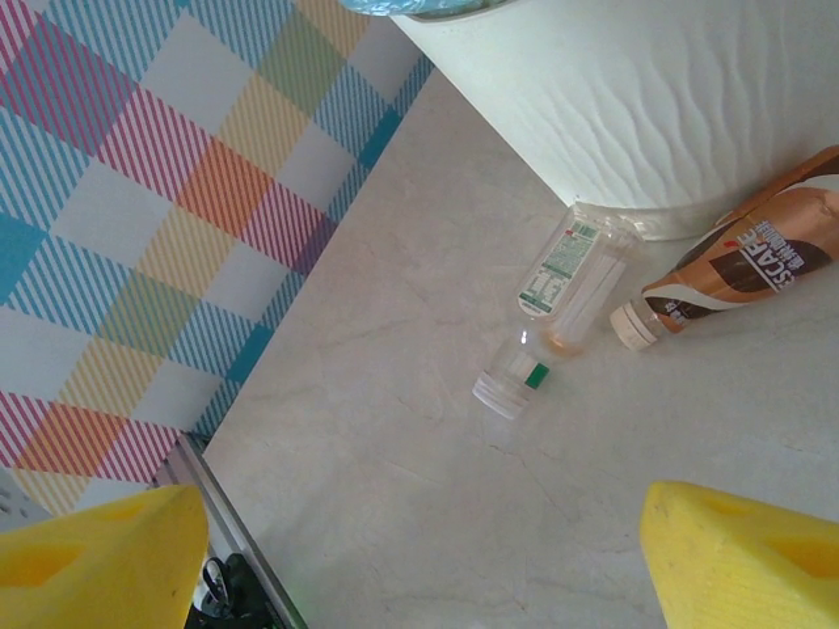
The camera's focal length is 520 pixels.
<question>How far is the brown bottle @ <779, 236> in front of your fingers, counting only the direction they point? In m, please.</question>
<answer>0.214</answer>
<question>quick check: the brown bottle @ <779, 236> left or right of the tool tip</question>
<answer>right</answer>
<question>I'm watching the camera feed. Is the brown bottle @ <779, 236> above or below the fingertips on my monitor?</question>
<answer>above</answer>
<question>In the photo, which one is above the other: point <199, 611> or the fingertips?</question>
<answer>the fingertips</answer>
